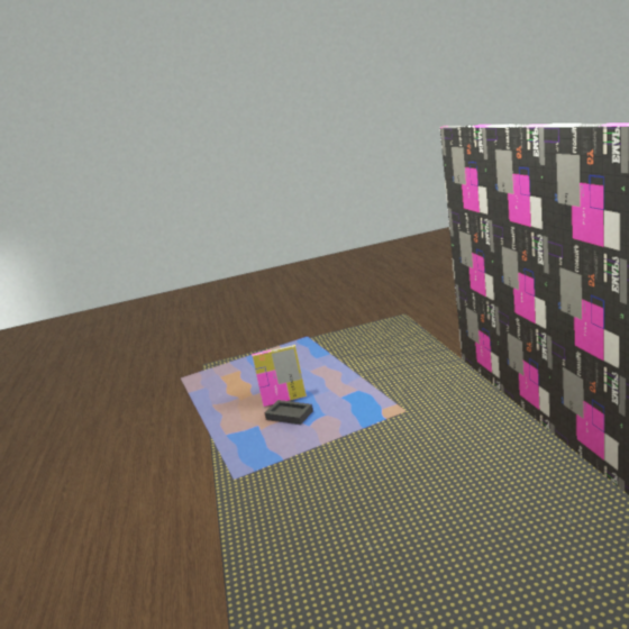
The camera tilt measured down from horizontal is 20°.
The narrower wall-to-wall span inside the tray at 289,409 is 3.3 cm.
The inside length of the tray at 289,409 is 6.1 cm.
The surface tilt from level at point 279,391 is 74°.
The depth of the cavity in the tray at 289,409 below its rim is 0.8 cm.
